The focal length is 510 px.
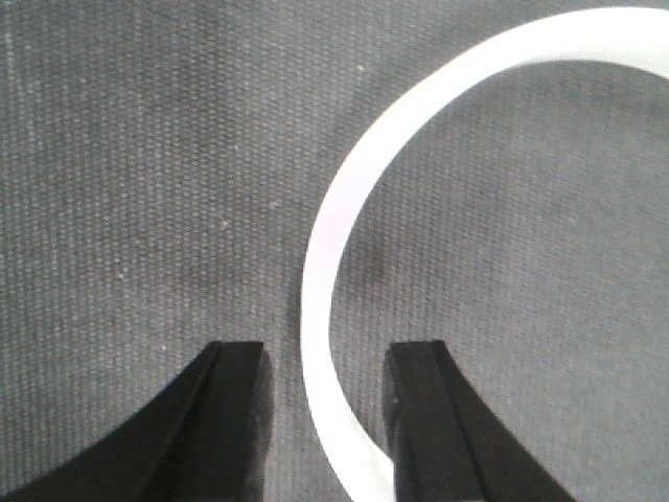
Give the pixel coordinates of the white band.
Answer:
[319,272]

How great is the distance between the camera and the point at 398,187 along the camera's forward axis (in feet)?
0.51

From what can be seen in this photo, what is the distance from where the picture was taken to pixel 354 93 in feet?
0.50

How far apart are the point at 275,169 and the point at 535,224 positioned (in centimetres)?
8.1

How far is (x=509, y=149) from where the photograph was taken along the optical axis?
0.16 metres

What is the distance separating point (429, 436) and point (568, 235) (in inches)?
4.18

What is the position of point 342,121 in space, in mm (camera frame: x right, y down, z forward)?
(6, -32, 152)

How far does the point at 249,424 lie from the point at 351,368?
8.4cm

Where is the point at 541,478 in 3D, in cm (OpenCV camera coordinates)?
(2.8, 3.2, 6.7)

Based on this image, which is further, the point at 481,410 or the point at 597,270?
the point at 597,270

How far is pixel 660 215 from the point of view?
161 millimetres

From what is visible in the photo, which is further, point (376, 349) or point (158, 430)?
point (376, 349)

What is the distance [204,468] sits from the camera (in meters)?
0.07

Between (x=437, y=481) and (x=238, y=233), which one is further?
(x=238, y=233)

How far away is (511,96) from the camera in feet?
0.51

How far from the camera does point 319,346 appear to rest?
0.467 feet

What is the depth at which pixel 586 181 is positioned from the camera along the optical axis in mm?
158

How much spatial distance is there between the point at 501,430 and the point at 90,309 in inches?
4.91
